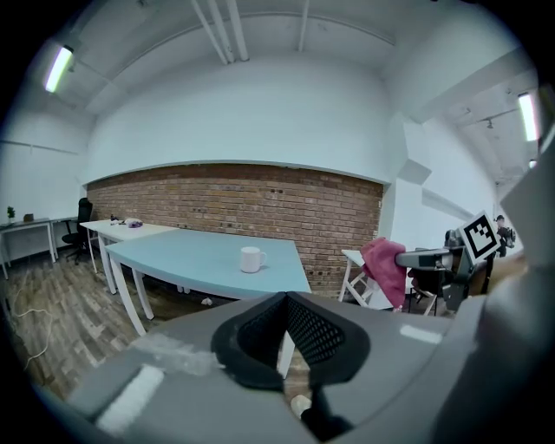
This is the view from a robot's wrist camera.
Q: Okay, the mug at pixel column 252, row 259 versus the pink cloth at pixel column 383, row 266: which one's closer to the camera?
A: I'd say the pink cloth.
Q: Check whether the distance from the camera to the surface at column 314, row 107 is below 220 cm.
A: Yes
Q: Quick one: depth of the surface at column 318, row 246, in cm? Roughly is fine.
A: It's about 119 cm away.
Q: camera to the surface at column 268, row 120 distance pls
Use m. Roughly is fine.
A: About 0.93 m.
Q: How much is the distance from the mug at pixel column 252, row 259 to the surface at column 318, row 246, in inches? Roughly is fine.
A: 33 in
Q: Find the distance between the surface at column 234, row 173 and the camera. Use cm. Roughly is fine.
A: Roughly 112 cm from the viewpoint.
